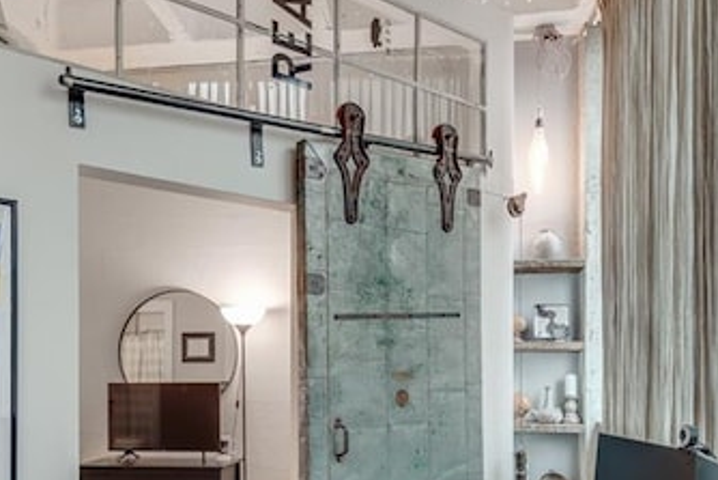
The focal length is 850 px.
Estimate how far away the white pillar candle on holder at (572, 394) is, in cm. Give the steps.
Edges: (569, 372), (572, 424)
Physical size ≈ 33.3 cm
Size in pixels = √((572 - 569)² + (424 - 372)²) = 52 px
Distance from the camera = focal length × physical size / size in pixels = 850 × 33.3 / 52 = 544.3 cm
